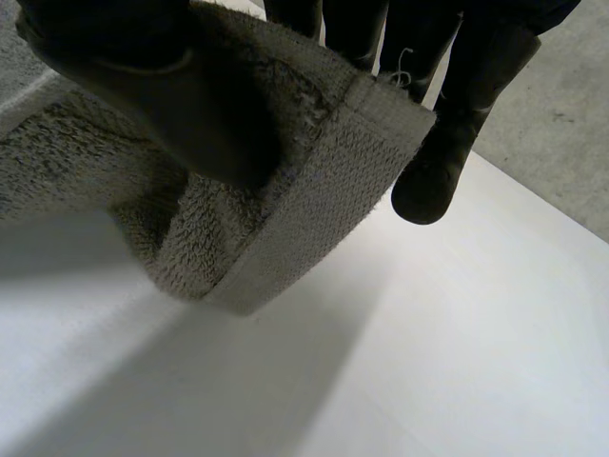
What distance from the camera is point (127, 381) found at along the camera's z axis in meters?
0.133

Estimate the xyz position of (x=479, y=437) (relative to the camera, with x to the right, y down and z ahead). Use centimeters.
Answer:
(9.0, 10.7, 18.7)

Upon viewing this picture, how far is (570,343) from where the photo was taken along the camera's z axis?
0.293m

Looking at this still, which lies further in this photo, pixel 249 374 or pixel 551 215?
pixel 551 215

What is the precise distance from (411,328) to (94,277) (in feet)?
0.557

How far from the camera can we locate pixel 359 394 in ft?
0.569

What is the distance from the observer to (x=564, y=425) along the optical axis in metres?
0.223

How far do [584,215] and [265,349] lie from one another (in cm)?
61.4

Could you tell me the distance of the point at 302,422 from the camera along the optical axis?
0.497ft

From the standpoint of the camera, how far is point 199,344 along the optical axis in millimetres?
155

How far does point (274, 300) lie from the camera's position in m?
0.190

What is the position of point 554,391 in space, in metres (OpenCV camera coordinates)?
(0.164, 0.108, 0.241)

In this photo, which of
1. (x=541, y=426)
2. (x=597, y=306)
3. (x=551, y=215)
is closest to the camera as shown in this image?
(x=541, y=426)

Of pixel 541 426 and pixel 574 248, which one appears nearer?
pixel 541 426

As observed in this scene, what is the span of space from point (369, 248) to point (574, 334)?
197mm

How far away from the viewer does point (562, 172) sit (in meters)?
0.569

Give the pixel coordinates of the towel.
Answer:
(314, 182)

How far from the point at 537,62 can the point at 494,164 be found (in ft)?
0.514
